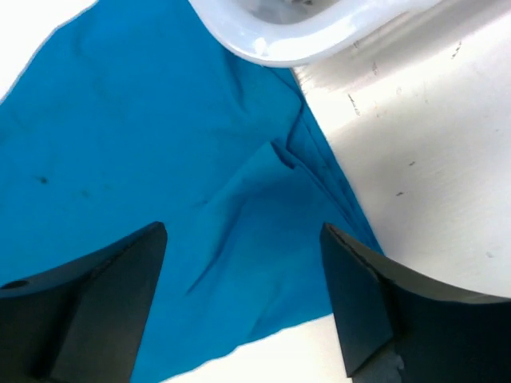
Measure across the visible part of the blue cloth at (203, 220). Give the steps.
True size ≈ 32.7 cm
Endpoints: (17, 83), (328, 312)
Apparent size = √((328 − 17)² + (312 − 83)²) = 386 px
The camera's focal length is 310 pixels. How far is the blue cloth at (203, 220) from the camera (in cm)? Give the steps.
Depth = focal length × true size / apparent size = 310 × 32.7 / 386 = 26.3 cm
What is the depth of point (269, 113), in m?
0.219
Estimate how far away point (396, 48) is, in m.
0.190
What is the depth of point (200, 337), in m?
0.296
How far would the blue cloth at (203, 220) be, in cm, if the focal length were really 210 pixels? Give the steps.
Depth = focal length × true size / apparent size = 210 × 32.7 / 386 = 17.8 cm
